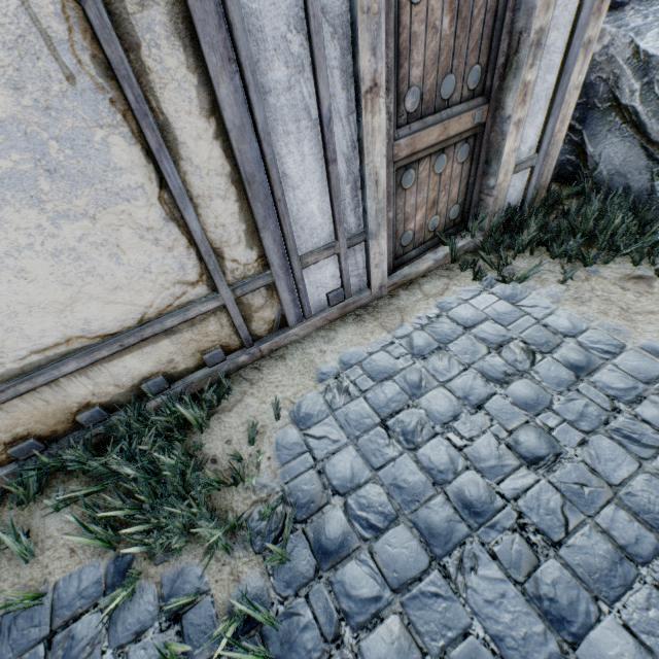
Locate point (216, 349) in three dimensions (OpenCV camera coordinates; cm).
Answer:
(-82, 15, 241)

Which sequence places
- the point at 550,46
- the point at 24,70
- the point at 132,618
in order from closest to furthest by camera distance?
the point at 24,70
the point at 132,618
the point at 550,46

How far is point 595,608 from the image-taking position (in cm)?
142

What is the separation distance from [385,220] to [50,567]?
297cm

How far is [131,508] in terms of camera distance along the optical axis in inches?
74.5

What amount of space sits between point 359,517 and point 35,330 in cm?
201

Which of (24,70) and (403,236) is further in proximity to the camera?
(403,236)

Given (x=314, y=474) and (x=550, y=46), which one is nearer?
(x=314, y=474)

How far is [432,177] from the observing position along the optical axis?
267cm

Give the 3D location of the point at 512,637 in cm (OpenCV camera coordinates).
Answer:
(77, 130, 139)

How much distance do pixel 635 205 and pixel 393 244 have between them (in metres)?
2.38

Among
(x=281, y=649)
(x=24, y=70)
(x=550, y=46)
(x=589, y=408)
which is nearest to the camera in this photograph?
(x=24, y=70)

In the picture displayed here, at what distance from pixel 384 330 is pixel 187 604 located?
6.84 feet

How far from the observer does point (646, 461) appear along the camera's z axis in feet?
5.87

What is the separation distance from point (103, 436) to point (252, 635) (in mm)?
1615

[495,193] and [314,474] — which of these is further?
[495,193]

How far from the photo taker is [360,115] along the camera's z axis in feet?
6.36

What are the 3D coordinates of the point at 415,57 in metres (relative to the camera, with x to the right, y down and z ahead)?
(0.52, -1.66, 2.01)

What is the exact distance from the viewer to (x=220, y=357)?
246 cm

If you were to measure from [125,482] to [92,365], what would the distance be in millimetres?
741

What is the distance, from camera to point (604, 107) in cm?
341

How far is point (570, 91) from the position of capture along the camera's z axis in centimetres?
279

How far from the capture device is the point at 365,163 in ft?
6.94
